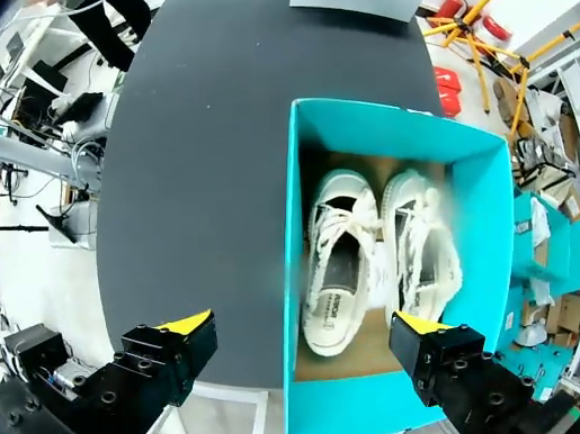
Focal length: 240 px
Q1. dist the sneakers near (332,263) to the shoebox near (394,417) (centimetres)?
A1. 24.9 cm.

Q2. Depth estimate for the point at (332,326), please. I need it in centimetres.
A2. 31.5 cm.

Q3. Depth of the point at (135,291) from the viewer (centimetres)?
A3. 35.3 cm.

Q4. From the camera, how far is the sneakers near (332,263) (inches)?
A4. 11.0 in.

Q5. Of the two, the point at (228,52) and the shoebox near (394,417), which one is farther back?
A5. The point at (228,52).

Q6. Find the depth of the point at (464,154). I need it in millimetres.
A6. 290 mm.

